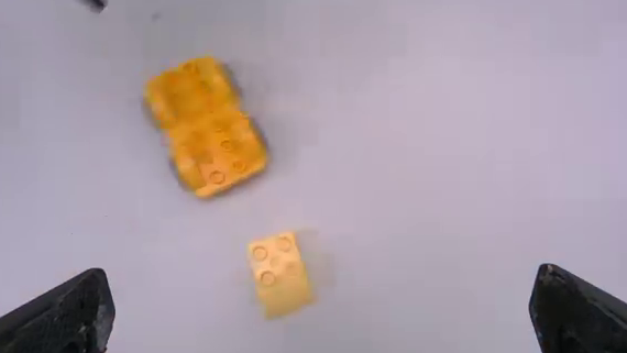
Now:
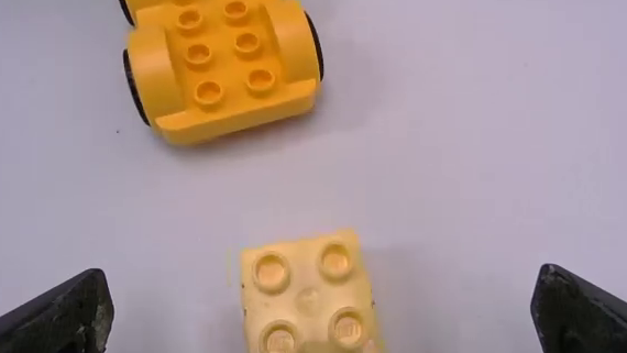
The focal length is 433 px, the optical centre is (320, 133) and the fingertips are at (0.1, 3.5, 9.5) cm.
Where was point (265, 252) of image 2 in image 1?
[255, 245]
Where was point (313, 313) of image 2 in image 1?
[277, 265]
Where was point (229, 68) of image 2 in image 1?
[222, 160]
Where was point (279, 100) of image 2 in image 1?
[249, 171]
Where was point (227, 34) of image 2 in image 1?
[216, 138]
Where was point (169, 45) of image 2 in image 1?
[191, 152]
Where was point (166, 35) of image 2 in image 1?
[187, 146]
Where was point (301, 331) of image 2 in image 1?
[274, 272]
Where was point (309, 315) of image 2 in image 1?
[276, 266]
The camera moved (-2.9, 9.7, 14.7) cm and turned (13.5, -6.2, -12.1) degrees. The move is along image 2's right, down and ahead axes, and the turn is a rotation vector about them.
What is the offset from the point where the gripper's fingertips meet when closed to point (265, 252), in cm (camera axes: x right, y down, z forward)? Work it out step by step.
In image 1: (255, 245)
Lens distortion: small
Without the rotation = (255, 245) rotated by (-13.5, 6.2, 12.1) degrees = (264, 347)
Shift in y = 347 - 252 = 95 px
Pixels from centre = 347 - 133 = 214 px
Depth = (focal length * move down - pixels from centre * move ahead) / shift = (433 * 9.7 - 214 * 14.7) / 95 = (4200.1 - 3145.8) / 95 = 1054.3 / 95 = 11.1 cm
Right of the camera = (x - centre x) * depth / focal length = (265 - 320) * 11.1 / 433 = -1.4 cm
Down from the camera = (y - centre y) * depth / focal length = (252 - 133) * 11.1 / 433 = 3.1 cm
From the fingertips = (right, down, depth) - fingertips = (-1.4, 3.1, 11.1) - (0.1, 3.5, 9.5) = (-1.5, -0.4, 1.6) cm
If I closed now, would that point be between the fingertips? no
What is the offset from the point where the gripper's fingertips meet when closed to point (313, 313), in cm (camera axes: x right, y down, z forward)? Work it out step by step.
In image 1: (277, 265)
Lens distortion: small
Without the rotation = (277, 265) rotated by (-13.5, 6.2, 12.1) degrees = (281, 376)
Shift in y = 376 - 313 = 63 px
Pixels from centre = 376 - 133 = 243 px
Depth = (focal length * move down - pixels from centre * move ahead) / shift = (433 * 9.7 - 243 * 14.7) / 63 = (4200.1 - 3572.1) / 63 = 628 / 63 = 10.0 cm
Right of the camera = (x - centre x) * depth / focal length = (313 - 320) * 10.0 / 433 = -0.2 cm
Down from the camera = (y - centre y) * depth / focal length = (313 - 133) * 10.0 / 433 = 4.2 cm
From the fingertips = (right, down, depth) - fingertips = (-0.2, 4.2, 10.0) - (0.1, 3.5, 9.5) = (-0.3, 0.7, 0.5) cm
If I closed now, would that point be between the fingertips? yes
